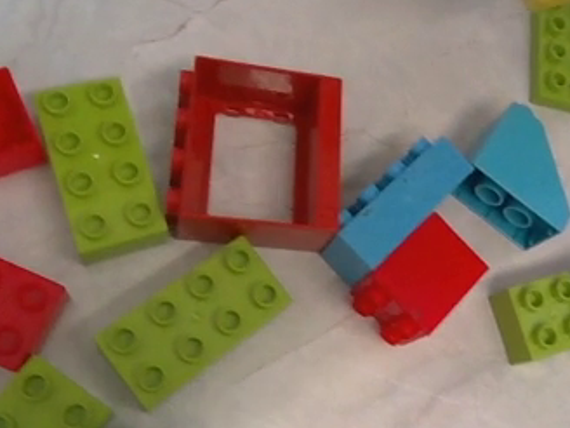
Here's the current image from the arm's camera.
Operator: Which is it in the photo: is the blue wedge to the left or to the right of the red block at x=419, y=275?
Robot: Right.
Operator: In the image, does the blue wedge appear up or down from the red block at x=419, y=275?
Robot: Up.
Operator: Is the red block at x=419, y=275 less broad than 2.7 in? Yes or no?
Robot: Yes.
